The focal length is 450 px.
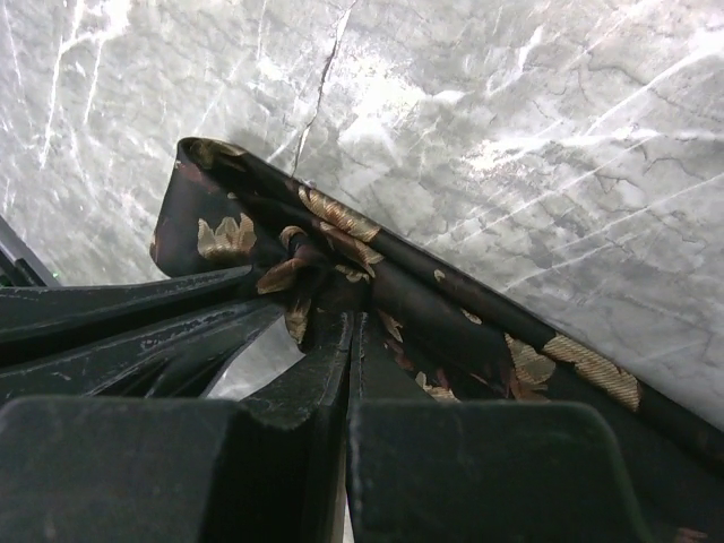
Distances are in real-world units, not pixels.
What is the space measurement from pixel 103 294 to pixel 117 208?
0.518ft

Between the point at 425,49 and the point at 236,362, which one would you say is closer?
the point at 425,49

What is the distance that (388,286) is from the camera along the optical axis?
151 millimetres

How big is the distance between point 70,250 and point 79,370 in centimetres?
26.6

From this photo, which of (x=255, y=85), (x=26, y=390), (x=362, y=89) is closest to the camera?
(x=26, y=390)

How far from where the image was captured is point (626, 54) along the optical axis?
0.098m

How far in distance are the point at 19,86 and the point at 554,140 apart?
12.76 inches

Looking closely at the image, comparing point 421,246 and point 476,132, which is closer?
point 476,132

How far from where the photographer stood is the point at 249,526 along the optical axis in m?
0.040

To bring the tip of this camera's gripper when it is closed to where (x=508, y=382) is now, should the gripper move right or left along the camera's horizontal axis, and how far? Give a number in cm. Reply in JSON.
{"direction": "right", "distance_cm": 4.8}

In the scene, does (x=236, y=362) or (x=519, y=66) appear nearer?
(x=519, y=66)

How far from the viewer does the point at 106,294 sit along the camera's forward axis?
0.428 ft

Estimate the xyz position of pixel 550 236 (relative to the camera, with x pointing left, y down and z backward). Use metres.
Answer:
(-0.050, -0.009, -0.123)

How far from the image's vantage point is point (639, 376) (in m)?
0.124

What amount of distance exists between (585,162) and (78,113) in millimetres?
264

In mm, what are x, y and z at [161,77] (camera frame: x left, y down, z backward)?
(92, -84, -194)

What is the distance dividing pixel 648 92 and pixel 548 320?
66 mm

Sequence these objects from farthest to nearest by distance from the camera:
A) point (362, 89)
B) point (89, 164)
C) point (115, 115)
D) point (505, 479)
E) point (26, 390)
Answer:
point (89, 164)
point (115, 115)
point (362, 89)
point (26, 390)
point (505, 479)

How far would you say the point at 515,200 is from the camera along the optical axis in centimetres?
12.5

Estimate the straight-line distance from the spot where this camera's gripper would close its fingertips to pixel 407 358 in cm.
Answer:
2.4

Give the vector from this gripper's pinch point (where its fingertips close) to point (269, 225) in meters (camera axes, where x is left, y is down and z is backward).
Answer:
(0.031, -0.034, -0.011)

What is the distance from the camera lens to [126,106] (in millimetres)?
218

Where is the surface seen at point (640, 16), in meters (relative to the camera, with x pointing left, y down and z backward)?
(-0.058, -0.054, -0.094)

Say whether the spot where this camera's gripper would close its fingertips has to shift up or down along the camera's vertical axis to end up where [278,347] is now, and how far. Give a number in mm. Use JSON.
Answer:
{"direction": "down", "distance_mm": 21}

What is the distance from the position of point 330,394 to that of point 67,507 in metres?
0.054

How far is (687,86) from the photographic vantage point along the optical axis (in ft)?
0.309

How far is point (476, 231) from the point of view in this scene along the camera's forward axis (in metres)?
0.135
